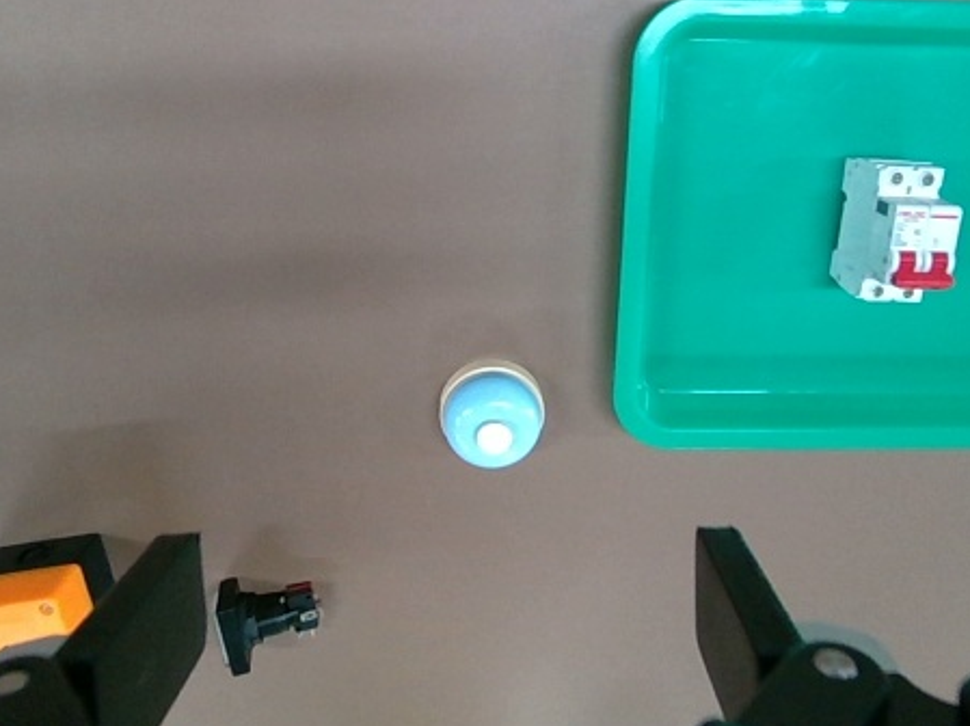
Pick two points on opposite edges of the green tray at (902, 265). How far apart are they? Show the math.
Actual size ~ 26.5 cm
Endpoints: (898, 447), (910, 2)
Size in the image = sqrt((910 - 898)**2 + (447 - 2)**2) = 445 px
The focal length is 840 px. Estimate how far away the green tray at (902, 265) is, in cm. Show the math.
Depth = focal length * actual size / size in the image = 840 * 26.5 / 445 = 50.0 cm
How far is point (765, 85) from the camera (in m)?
0.48
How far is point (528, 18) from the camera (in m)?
0.46
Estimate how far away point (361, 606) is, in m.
0.56
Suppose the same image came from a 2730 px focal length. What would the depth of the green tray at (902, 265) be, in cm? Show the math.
Depth = focal length * actual size / size in the image = 2730 * 26.5 / 445 = 162.6 cm
